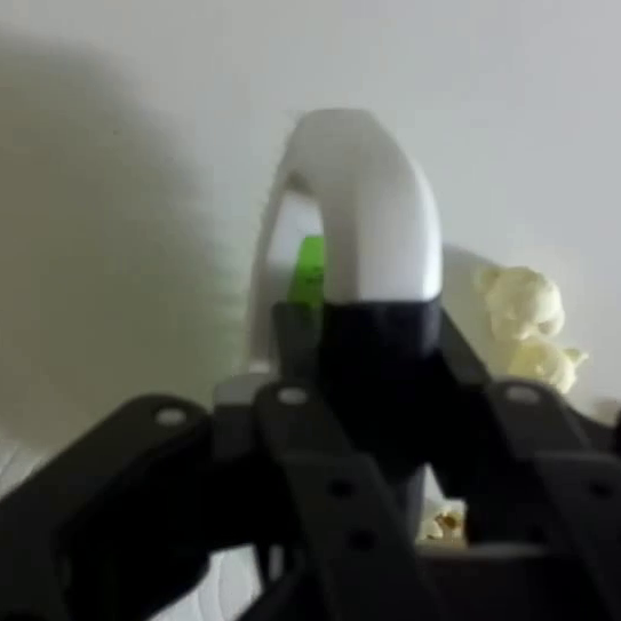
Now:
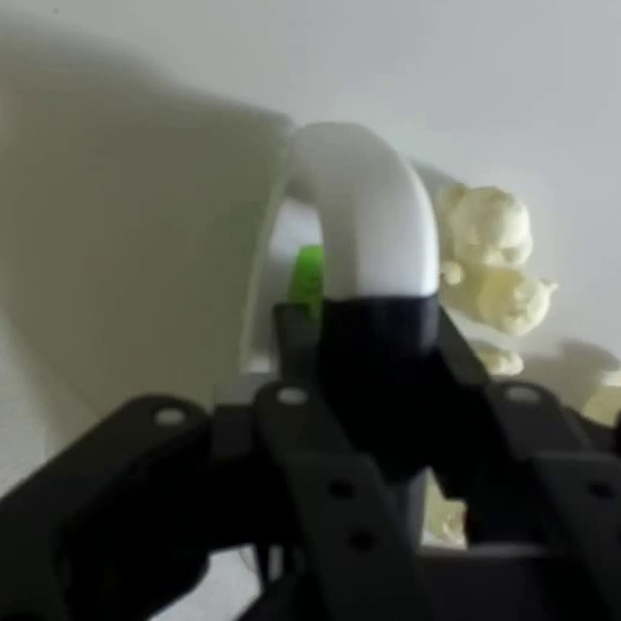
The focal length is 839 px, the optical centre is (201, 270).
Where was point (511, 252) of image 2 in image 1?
[546, 325]
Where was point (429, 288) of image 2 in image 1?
moved
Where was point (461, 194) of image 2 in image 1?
[496, 275]
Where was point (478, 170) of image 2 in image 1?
[510, 251]
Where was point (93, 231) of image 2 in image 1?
[160, 327]
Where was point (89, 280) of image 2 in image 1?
[159, 371]
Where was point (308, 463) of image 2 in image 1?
on the gripper
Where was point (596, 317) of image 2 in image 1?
out of view
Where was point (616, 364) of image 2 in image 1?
out of view
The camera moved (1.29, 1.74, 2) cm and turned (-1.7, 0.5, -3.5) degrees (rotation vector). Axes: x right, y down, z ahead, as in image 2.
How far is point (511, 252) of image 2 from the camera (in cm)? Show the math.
Match in image 1: (546, 325)
Lens distortion: small
Corrected for the turn = (546, 325) rotated by (1.7, -0.5, 3.5) degrees = (534, 321)
Disparity in y = 321 - 252 = 69 px
Pixels from centre = 321 - 270 = 51 px
Depth = (focal length × move down - pixels from centre × move ahead) / disparity = (839 × 1.74 - 51 × 2) / 69 = (1459.86 - 102) / 69 = 1357.86 / 69 = 19.7 cm
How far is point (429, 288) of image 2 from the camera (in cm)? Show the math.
Match in image 1: it moved, so can't triangulate
Depth ≈ 14.2 cm
